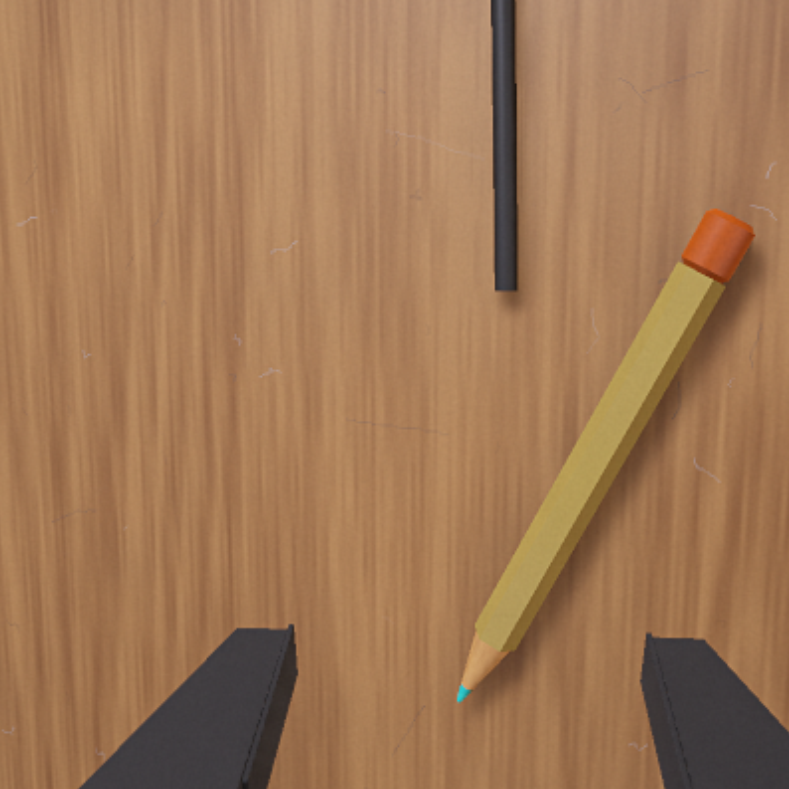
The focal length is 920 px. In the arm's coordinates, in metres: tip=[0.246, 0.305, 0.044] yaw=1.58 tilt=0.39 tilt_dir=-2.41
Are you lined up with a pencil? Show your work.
Pencil: at (609, 438)
Where the gripper would land: (560, 527)
Offset right in the picture ≈ 0.008 m
Offset up in the picture ≈ 0.016 m
Picture right, in the arm's axes = (cos(yaw), sin(yaw)) = (cos(1.58), sin(1.58)) = (-0.009, 1.000)
Picture up, in the arm's axes = (-sin(yaw), cos(yaw)) = (-1.000, -0.009)
Move = offset right × picture right + offset up × picture up = 0.008 × (-0.009, 1.000) + 0.016 × (-1.000, -0.009) = (-0.016, 0.008) m
New position = tip + move = (0.246, 0.305) + (-0.016, 0.008) = (0.230, 0.313) m
Length of the move = √((-0.016)² + 0.008²) = 0.018 m
Lined up (within 0.02 m)? 0.018 < 0.02, so yes
